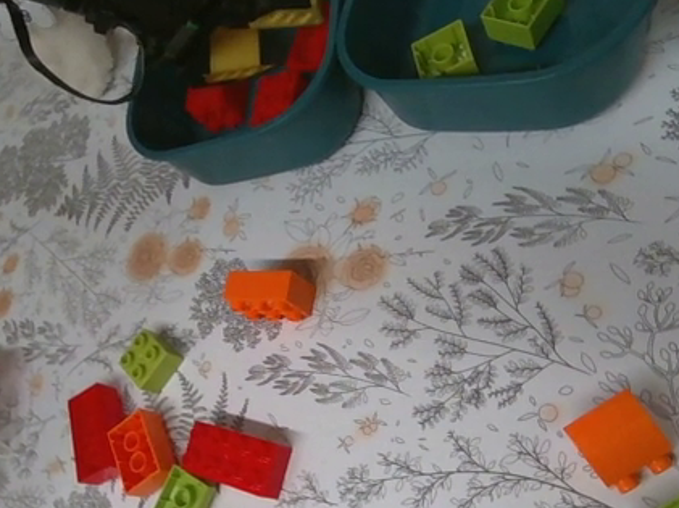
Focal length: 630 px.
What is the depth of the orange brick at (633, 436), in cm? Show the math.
Physical span: about 3.4 cm
Edges: (589, 466), (657, 420)
Span in the image = sqrt((657 - 589)^2 + (466 - 420)^2) = 82 px
Distance from the camera = focal length * physical span / span in the image = 630 * 3.4 / 82 = 26.1 cm
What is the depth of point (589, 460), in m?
0.27
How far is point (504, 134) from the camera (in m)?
0.36
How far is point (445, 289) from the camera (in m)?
0.35
